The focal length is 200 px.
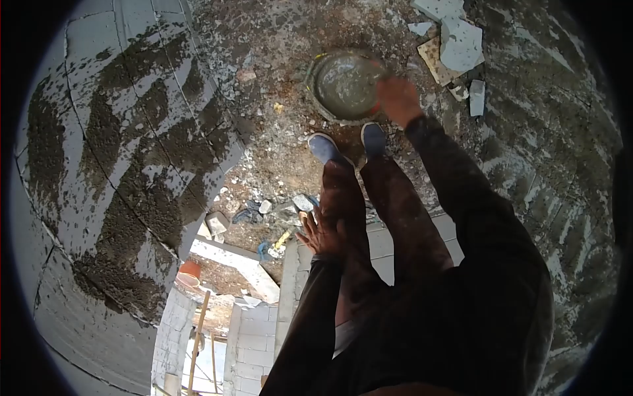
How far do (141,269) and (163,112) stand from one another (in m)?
0.44

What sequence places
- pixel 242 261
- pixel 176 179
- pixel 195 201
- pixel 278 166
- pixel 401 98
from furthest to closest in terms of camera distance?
pixel 242 261, pixel 278 166, pixel 195 201, pixel 176 179, pixel 401 98

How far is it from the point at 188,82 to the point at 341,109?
0.59 meters

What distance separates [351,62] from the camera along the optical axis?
570 mm

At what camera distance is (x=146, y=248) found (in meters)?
0.34

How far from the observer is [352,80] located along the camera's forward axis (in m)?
0.62

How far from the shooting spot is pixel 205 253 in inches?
53.37

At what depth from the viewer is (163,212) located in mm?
412

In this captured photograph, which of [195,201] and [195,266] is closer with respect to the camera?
[195,201]

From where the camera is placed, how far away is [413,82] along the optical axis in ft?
2.33

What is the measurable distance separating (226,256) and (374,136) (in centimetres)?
128.9

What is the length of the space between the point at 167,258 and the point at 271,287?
1460mm

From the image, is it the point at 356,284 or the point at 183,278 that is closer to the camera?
the point at 356,284

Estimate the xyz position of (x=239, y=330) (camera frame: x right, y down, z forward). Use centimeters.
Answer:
(-96.4, 155.9, 192.0)

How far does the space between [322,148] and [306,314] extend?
27.76 inches

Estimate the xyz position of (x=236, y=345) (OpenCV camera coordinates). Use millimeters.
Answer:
(-958, 1675, 1741)

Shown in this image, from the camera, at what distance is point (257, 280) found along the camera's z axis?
162.9cm

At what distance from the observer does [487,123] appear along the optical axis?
0.74 meters

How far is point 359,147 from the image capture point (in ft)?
3.08

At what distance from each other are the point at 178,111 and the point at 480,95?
1142 mm

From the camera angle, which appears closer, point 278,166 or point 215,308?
point 278,166

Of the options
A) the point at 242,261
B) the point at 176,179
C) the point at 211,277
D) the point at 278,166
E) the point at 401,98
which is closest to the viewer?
the point at 401,98

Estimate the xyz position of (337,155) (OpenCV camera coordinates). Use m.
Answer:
(0.080, -0.201, 0.891)
